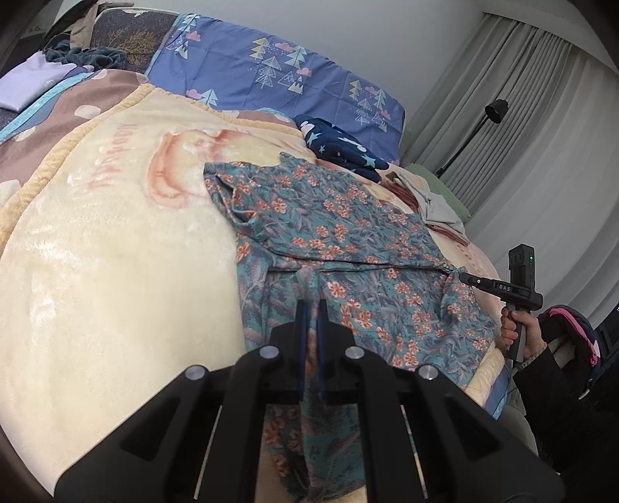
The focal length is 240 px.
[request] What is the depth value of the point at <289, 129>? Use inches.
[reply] 28.6 inches.
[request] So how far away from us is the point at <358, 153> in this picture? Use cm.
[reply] 64.4 centimeters.
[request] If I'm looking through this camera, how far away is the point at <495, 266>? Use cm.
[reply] 106.4 centimeters.
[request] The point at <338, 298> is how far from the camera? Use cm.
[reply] 22.9 centimeters.
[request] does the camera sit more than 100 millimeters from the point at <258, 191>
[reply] Yes.
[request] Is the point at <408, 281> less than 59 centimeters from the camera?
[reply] Yes.
